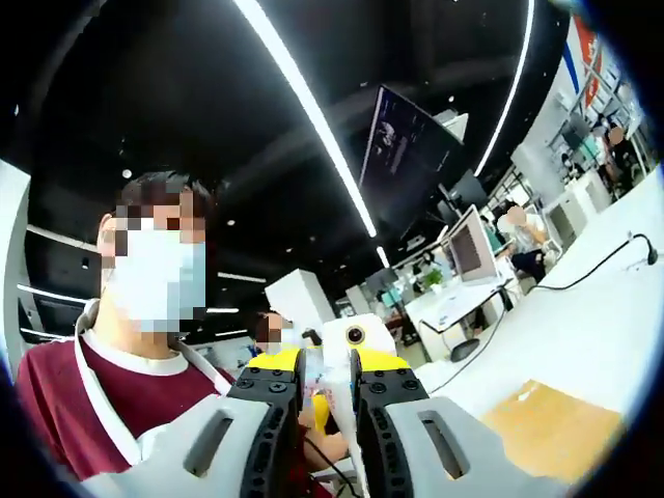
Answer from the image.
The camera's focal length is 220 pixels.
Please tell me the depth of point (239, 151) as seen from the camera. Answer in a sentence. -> Looking through the camera, point (239, 151) is about 219.8 cm away.
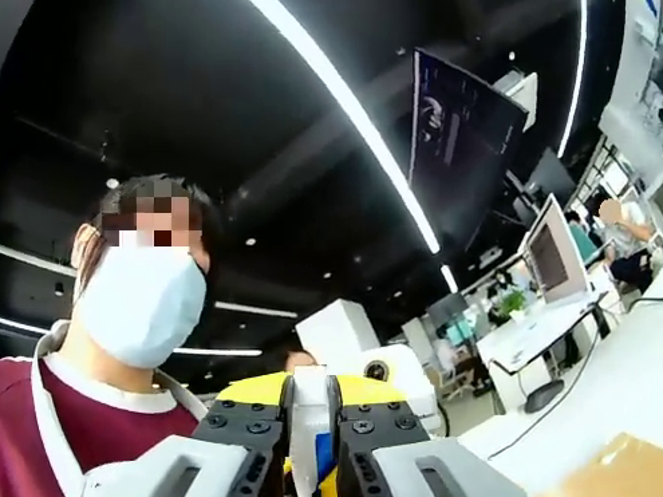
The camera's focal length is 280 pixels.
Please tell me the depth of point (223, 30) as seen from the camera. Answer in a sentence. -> Looking through the camera, point (223, 30) is about 143.0 cm away.
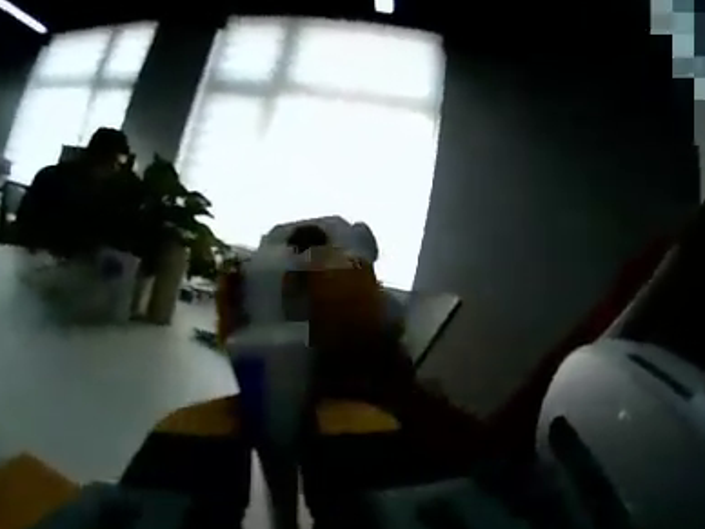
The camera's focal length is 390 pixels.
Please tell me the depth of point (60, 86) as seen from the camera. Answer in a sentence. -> Looking through the camera, point (60, 86) is about 281.8 cm away.
